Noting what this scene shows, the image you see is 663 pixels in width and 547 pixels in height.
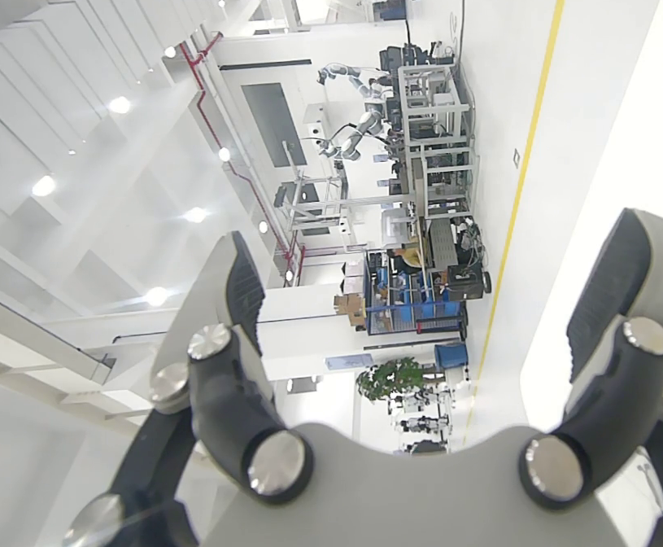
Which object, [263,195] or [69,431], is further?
[263,195]

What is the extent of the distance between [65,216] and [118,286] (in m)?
1.450

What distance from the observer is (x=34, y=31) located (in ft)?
12.223

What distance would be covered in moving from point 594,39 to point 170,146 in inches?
247.98

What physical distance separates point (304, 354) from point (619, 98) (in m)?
5.603

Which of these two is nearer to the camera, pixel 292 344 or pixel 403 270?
pixel 403 270

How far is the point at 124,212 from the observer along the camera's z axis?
5.879 metres

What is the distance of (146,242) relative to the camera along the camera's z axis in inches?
248.51

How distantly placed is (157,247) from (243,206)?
5.903ft

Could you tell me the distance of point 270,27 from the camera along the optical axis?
6356mm

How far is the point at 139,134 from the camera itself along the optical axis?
545.8 cm

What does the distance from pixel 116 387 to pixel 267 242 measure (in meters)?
3.380

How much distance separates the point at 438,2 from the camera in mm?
4396

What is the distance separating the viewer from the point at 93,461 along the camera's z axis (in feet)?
20.583

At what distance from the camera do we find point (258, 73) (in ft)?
21.684

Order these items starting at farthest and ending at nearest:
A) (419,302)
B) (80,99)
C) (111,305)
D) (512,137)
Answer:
(111,305)
(419,302)
(80,99)
(512,137)

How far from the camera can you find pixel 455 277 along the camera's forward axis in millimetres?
4141

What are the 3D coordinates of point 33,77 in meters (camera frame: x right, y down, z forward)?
(-2.665, -1.859, 3.829)

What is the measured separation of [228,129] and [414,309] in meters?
4.812

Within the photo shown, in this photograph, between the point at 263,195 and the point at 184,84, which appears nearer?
the point at 184,84

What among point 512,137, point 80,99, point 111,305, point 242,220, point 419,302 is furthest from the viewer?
point 242,220

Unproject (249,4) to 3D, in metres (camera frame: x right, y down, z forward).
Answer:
(-1.479, -4.852, 6.307)

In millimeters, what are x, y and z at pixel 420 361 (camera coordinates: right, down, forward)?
(1492, 1378, 5992)
